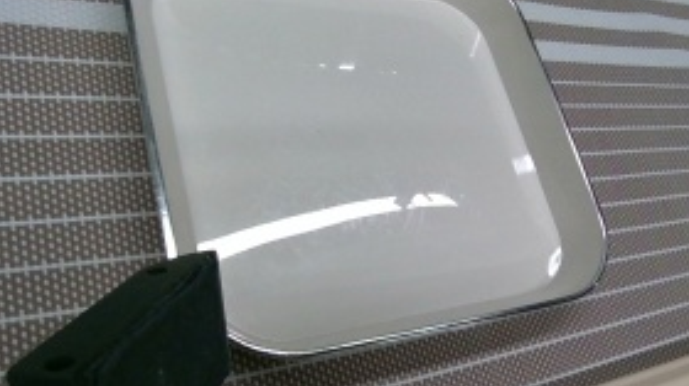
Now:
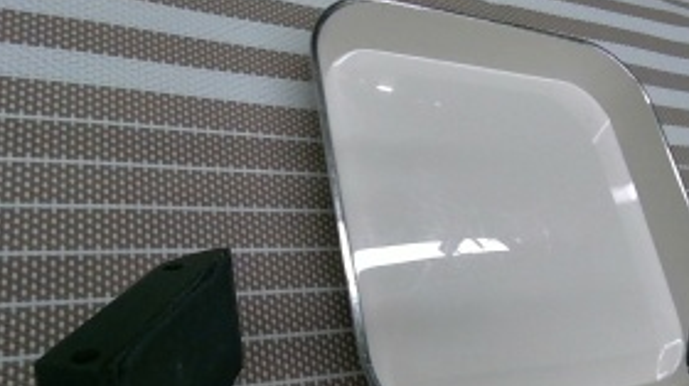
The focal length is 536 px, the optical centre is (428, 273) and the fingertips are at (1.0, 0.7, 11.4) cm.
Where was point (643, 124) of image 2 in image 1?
[519, 43]
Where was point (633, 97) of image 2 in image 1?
[508, 15]
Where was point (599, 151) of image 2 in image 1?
[476, 66]
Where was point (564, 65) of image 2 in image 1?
out of view
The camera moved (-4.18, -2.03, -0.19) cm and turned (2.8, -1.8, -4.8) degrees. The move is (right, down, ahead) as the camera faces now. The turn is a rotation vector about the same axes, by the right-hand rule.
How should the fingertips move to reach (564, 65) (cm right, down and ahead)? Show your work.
Same point in image 1: out of view, so can't triangulate
Depth by eye ~ 22.7 cm
Right of the camera = (x - centre x) * depth / focal length = (564 - 428) * 22.7 / 536 = 5.8 cm
Down from the camera = (y - centre y) * depth / focal length = (65 - 273) * 22.7 / 536 = -8.8 cm
From the fingertips = (right, down, depth) - fingertips = (5.8, -8.8, 22.7) - (1.0, 0.7, 11.4) = (4.8, -9.5, 11.3) cm
If I closed now, would that point be between the fingertips? no
